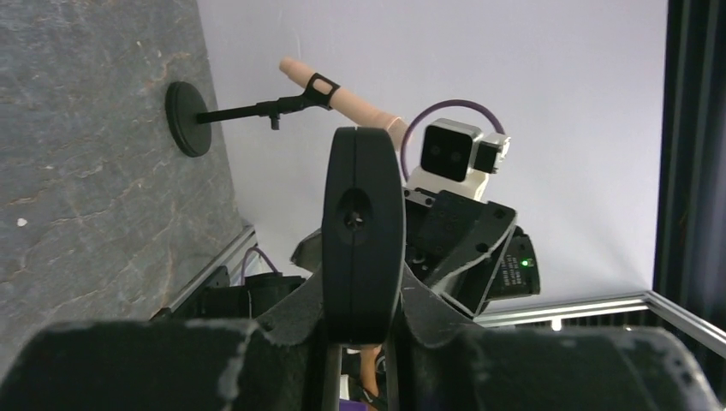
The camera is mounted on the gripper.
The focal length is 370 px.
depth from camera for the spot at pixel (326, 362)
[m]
0.080 m from the camera.
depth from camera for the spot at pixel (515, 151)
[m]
0.811 m from the camera.
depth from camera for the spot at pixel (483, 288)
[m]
0.245 m from the camera.
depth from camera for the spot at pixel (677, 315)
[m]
0.810 m from the camera.
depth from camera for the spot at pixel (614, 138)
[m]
0.807 m from the camera.
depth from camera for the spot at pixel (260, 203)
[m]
0.824 m from the camera.
